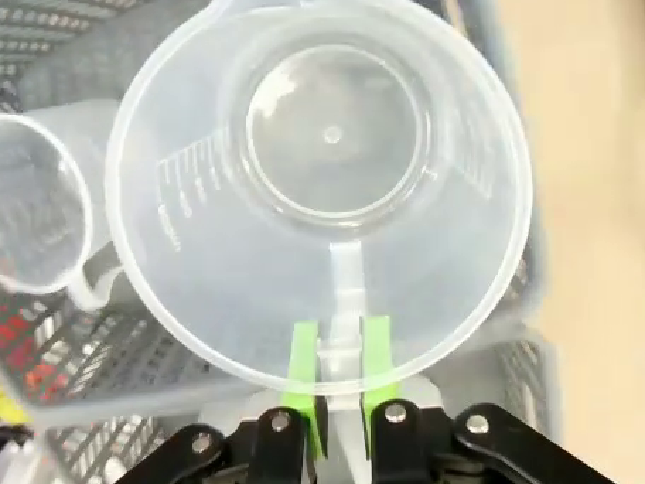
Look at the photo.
the spot at pixel (x=92, y=227) camera depth ... 23.3 cm
the spot at pixel (x=620, y=37) depth estimate ... 28.6 cm
camera range to the spot at pixel (x=580, y=48) ... 29.2 cm
camera-nearest of the spot at pixel (x=64, y=34) and the spot at pixel (x=582, y=415) ... The spot at pixel (x=64, y=34)
far object the spot at pixel (x=401, y=353) vs the spot at pixel (x=9, y=234) ... The spot at pixel (x=9, y=234)
Euclidean distance the spot at pixel (x=580, y=48) to the spot at pixel (x=401, y=353) ... 27.3 cm
